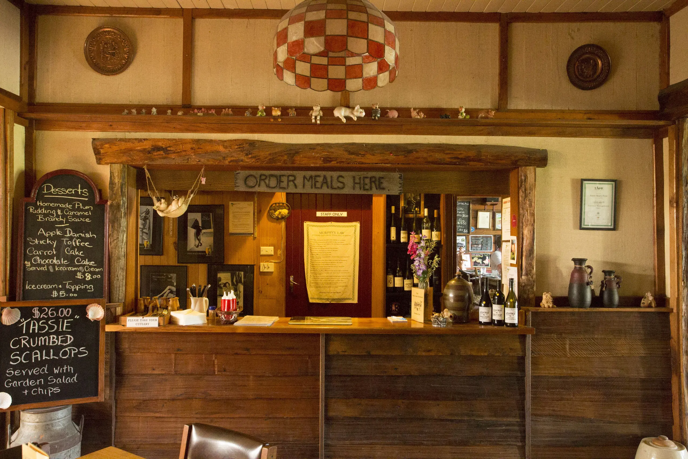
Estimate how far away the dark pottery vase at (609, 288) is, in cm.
338.5
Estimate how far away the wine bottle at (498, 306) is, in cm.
335.9
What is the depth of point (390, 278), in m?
5.27
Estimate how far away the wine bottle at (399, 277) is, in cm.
525.8
